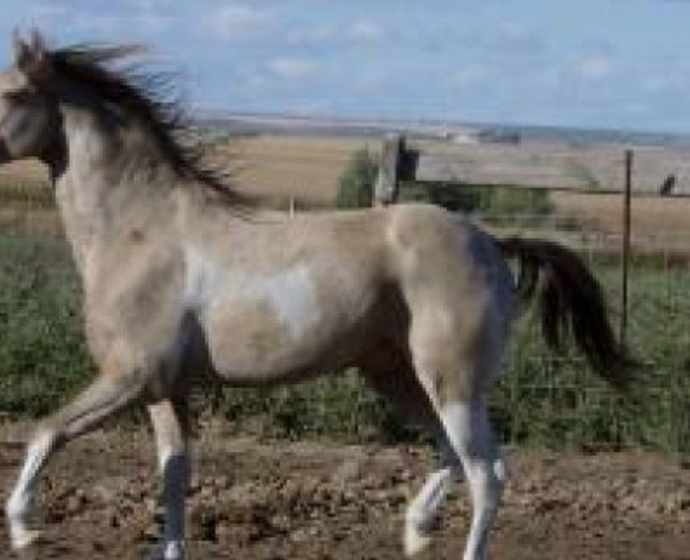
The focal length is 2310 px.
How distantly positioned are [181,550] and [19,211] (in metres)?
15.9

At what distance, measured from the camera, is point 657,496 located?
12.2 meters

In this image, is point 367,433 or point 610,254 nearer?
point 367,433

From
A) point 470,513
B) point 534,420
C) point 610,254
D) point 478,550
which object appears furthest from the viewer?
point 610,254

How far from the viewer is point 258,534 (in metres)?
11.0

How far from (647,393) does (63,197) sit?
529cm

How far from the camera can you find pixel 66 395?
50.6ft

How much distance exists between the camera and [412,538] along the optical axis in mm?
10321

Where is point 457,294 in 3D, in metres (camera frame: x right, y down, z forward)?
(0.48, 0.06, 9.76)

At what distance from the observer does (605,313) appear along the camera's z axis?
10.9m

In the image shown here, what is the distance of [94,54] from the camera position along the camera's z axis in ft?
33.6

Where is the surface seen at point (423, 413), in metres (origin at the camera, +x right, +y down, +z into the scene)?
(0.35, 0.60, 10.52)

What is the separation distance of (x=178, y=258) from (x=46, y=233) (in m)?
15.6

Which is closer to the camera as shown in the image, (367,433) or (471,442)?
(471,442)

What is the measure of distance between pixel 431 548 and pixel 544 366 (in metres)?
4.19

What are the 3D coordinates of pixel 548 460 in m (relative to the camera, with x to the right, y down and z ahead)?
(1.22, 1.08, 13.90)

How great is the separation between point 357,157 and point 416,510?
1496 cm

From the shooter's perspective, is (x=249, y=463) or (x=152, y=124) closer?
(x=152, y=124)

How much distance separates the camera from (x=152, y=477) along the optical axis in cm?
1232

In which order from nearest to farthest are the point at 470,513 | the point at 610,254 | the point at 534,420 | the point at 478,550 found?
the point at 478,550 → the point at 470,513 → the point at 534,420 → the point at 610,254

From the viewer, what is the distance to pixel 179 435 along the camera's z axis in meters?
9.99

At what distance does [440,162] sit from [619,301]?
5.16ft

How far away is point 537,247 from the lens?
10620 millimetres
